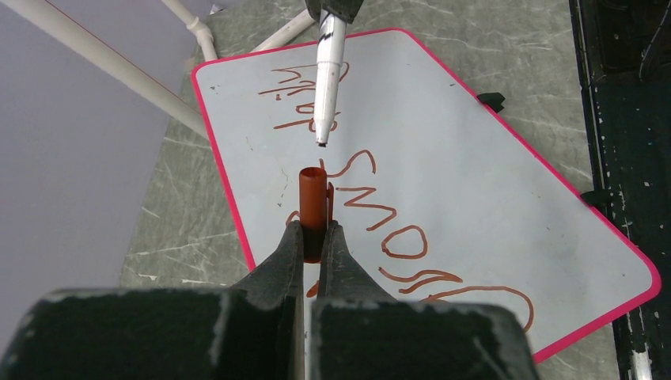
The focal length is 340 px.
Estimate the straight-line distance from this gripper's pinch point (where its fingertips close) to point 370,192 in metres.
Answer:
0.16

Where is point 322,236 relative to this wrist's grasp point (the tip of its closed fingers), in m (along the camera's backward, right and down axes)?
(0.027, 0.002, -0.002)

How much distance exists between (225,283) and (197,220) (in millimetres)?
132

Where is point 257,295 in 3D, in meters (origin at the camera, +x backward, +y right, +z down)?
(-0.075, -0.017, 0.023)

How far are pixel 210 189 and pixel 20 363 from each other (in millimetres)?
581

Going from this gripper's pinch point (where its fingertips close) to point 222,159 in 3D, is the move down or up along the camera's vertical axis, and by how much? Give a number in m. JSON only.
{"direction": "up", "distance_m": 0.048}

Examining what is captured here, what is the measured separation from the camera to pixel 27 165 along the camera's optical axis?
1.632ft

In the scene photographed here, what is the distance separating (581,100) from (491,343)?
44.0 cm

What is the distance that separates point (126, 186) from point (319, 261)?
653 millimetres

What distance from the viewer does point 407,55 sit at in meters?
0.44

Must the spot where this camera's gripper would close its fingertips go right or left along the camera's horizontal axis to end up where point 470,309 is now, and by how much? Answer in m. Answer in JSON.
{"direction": "right", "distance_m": 0.020}

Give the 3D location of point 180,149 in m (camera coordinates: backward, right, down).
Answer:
(-0.661, -0.300, -0.083)

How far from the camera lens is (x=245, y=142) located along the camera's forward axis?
33.4cm

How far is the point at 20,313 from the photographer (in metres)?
0.49

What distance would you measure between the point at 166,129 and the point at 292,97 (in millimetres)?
446

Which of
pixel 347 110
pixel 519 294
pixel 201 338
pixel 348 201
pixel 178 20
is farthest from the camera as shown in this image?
pixel 178 20

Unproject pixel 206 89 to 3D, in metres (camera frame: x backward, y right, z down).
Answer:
(-0.381, -0.143, -0.115)

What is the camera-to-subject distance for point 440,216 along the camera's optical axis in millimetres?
291

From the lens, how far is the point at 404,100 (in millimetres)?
384

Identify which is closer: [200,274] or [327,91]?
[327,91]

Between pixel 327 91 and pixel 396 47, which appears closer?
pixel 327 91

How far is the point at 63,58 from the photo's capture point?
0.55 metres

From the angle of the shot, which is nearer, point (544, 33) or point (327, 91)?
point (327, 91)

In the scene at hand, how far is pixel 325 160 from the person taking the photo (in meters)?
0.33

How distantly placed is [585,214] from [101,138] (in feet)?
2.31

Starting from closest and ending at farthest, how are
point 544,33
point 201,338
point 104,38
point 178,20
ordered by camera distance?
point 201,338 → point 544,33 → point 104,38 → point 178,20

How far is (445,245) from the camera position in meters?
0.27
